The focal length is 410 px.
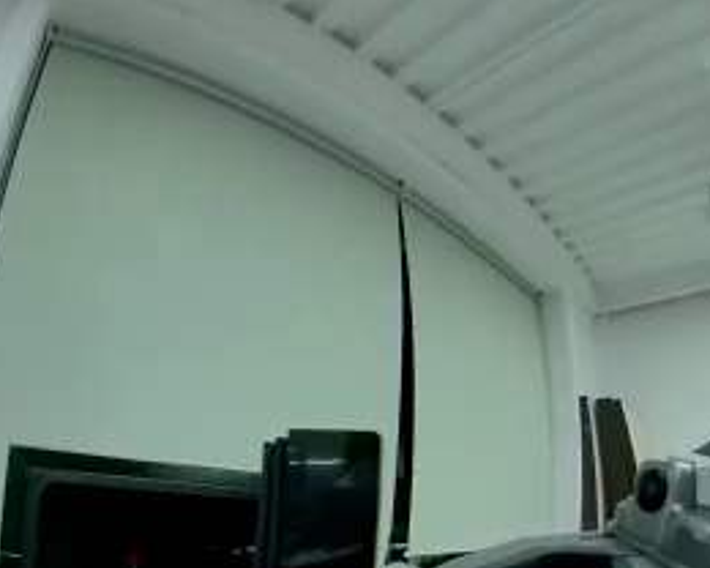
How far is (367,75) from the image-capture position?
2053mm

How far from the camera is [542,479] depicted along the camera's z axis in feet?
9.27

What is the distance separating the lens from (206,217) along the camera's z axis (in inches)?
54.48

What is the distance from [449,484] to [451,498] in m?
0.07

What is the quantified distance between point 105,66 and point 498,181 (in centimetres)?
222.2

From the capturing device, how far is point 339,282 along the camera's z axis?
1796 millimetres

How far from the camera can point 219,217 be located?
1.43 metres

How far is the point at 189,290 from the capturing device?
122.1 centimetres

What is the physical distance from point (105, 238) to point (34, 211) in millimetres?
215

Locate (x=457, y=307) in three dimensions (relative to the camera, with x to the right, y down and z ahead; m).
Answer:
(0.557, 0.113, 2.477)

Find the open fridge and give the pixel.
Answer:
(135, 542)

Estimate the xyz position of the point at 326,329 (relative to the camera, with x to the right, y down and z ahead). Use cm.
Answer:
(-10.4, 16.7, 164.2)

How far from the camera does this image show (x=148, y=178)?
1.26 meters

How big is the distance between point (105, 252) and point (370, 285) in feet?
3.84

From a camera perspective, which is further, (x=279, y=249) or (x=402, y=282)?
(x=402, y=282)

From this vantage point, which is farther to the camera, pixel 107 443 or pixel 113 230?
pixel 113 230

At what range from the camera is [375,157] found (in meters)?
2.23

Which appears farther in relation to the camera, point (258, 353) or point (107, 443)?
point (258, 353)
